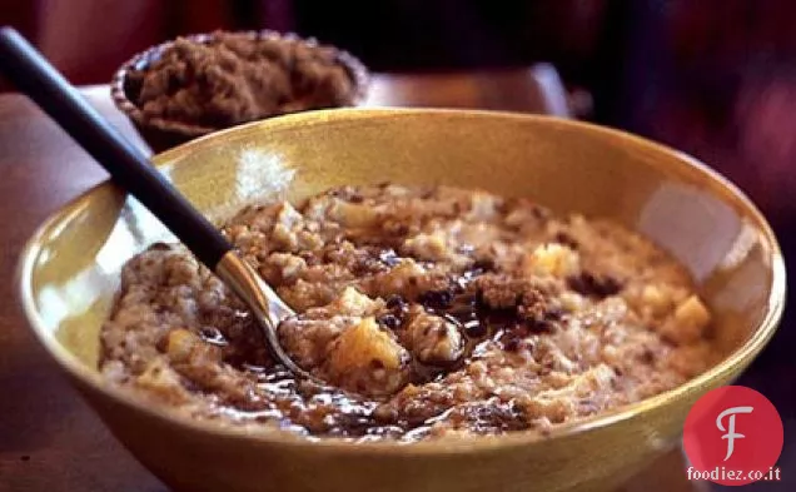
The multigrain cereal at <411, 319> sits 0.42 m from the camera.
